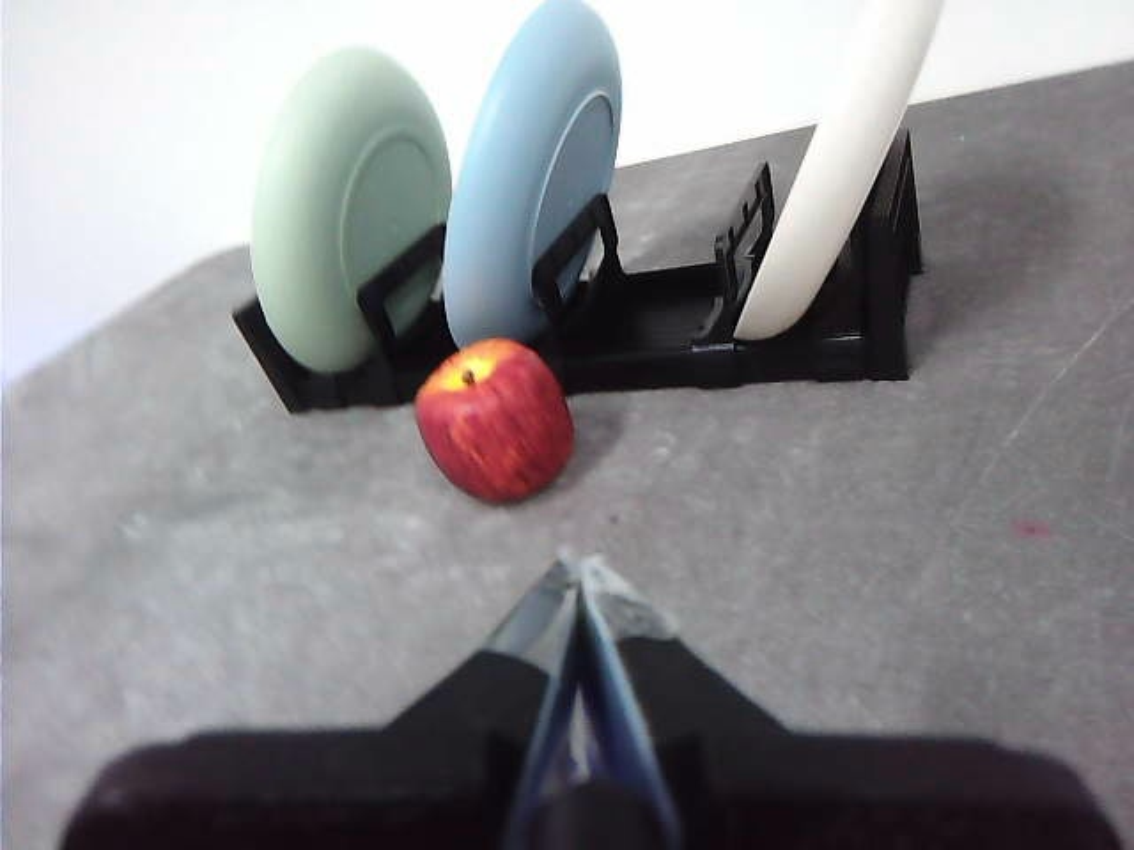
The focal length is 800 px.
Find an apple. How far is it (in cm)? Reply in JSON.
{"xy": [493, 417], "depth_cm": 35.1}
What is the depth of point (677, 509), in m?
0.345
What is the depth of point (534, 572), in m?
0.340
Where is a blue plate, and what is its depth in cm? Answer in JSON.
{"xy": [541, 149], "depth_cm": 36.7}
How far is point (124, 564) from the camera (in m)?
0.454
